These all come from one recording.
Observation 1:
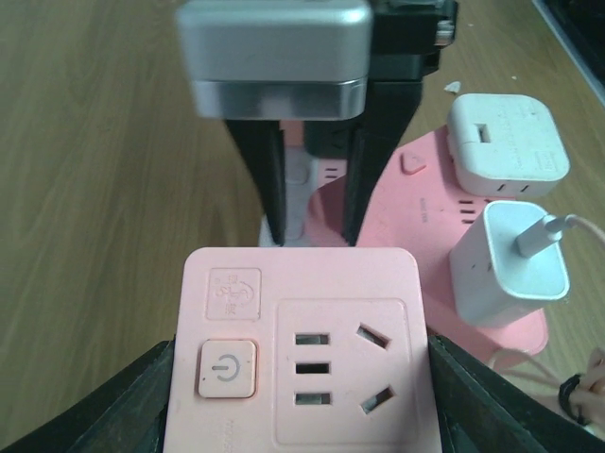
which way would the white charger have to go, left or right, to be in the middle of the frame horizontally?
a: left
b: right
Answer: a
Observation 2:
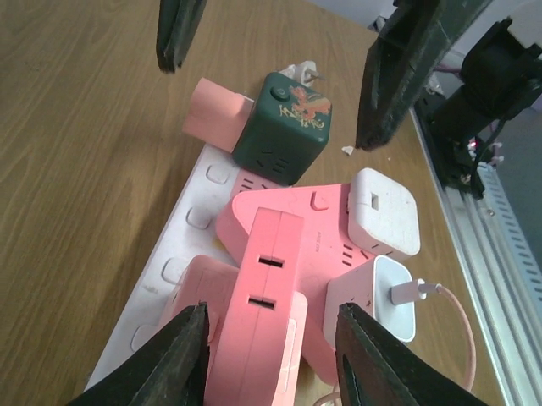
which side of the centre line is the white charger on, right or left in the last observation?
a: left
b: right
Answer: b
